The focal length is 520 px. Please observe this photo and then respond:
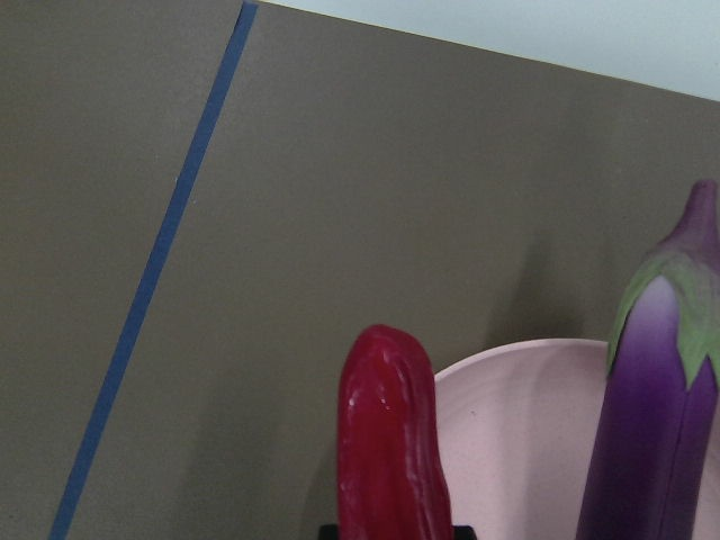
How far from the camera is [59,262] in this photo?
0.307m

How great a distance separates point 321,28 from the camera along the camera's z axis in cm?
29.4

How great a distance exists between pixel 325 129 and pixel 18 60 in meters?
0.212

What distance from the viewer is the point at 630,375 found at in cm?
18.8

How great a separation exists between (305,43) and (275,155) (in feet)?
0.219

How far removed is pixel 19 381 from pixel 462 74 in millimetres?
305

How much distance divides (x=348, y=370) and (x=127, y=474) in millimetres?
204

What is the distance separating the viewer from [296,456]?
0.268 m

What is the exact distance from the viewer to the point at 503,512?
0.795 ft

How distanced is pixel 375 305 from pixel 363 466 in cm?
14.1

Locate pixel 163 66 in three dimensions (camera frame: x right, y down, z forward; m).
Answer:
(-0.117, -0.122, 0.310)

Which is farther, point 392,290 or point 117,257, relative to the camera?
point 117,257

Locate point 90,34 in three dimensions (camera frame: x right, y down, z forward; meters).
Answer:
(-0.168, -0.148, 0.323)

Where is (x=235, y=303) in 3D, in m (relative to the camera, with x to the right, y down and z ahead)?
(-0.068, 0.017, 0.284)

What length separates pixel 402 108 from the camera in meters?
0.280

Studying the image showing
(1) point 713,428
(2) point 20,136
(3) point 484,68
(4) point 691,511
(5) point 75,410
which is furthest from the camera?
(2) point 20,136

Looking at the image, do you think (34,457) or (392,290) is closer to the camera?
(392,290)

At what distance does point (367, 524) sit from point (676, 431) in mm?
121

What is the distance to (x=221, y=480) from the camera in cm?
27.4

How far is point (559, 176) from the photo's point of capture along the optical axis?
0.260 m

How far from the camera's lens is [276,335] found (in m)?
0.278

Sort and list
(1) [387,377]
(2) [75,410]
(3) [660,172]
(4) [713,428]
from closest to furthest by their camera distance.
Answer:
(1) [387,377] → (4) [713,428] → (3) [660,172] → (2) [75,410]

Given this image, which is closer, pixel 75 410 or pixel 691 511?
pixel 691 511
